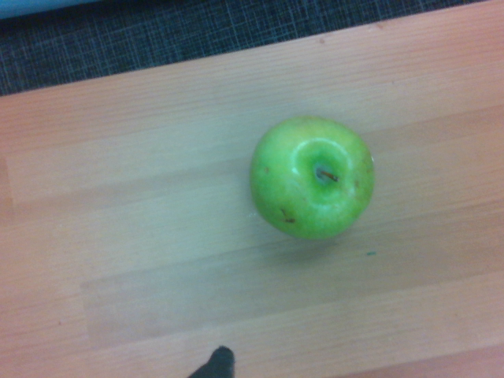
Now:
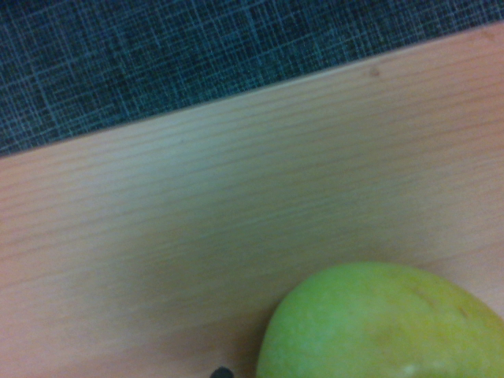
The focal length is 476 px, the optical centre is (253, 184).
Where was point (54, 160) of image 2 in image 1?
[169, 84]
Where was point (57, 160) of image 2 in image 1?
[170, 84]
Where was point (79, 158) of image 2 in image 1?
[180, 84]
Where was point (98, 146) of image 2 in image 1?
[189, 79]
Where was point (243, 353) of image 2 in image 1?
[244, 179]
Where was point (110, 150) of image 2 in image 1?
[194, 81]
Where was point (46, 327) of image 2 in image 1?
[157, 158]
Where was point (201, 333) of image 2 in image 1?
[226, 169]
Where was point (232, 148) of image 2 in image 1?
[247, 85]
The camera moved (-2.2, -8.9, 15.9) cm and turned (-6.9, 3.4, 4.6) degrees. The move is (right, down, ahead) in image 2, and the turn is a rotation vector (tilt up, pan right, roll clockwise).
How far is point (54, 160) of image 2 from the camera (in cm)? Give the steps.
Match in image 1: (169, 84)
Lens distortion: small
With the camera's turn undone = (169, 84) rotated by (6.9, -3.4, -4.6) degrees = (126, 29)
Disparity in y = 29 - 160 = -131 px
Pixels from centre = 29 - 184 = -155 px
Depth = (focal length × move down - pixels from centre × move ahead) / disparity = (476 × (-8.9) - (-155) × 15.9) / (-131) = (-4236.4 - (-2464.5)) / (-131) = -1771.9 / (-131) = 13.5 cm
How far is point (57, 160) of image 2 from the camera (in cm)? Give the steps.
Match in image 1: (170, 84)
Lens distortion: small
With the camera's turn undone = (170, 84) rotated by (6.9, -3.4, -4.6) degrees = (127, 29)
Disparity in y = 29 - 160 = -131 px
Pixels from centre = 29 - 184 = -155 px
Depth = (focal length × move down - pixels from centre × move ahead) / disparity = (476 × (-8.9) - (-155) × 15.9) / (-131) = (-4236.4 - (-2464.5)) / (-131) = -1771.9 / (-131) = 13.5 cm
